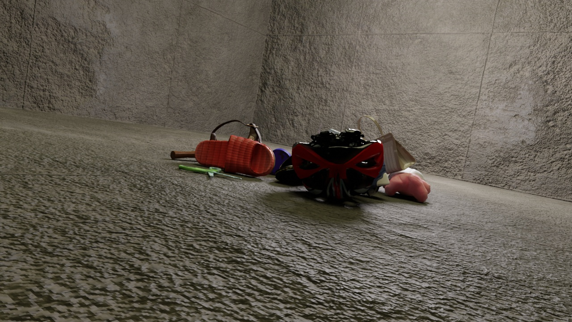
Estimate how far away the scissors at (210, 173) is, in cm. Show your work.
Opposite edges: (178, 165), (241, 178)
Physical size across the line of sight: about 16.0 cm
Apparent size = sqrt((241 - 178)^2 + (178 - 165)^2) = 64 px
Focal length: about 410 px
Distance = focal length * physical size / apparent size = 410 * 16.0 / 64 = 102.5 cm
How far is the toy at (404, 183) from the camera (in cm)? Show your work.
Opposite edges: (383, 186), (427, 196)
Physical size across the line of sight: about 14.1 cm
Apparent size = sqrt((427 - 383)^2 + (196 - 186)^2) = 45 px
Distance = focal length * physical size / apparent size = 410 * 14.1 / 45 = 128.5 cm
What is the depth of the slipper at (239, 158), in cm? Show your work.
Opposite edges: (196, 146), (274, 164)
Physical size across the line of sight: about 22.0 cm
Apparent size = sqrt((274 - 196)^2 + (164 - 146)^2) = 80 px
Distance = focal length * physical size / apparent size = 410 * 22.0 / 80 = 112.8 cm
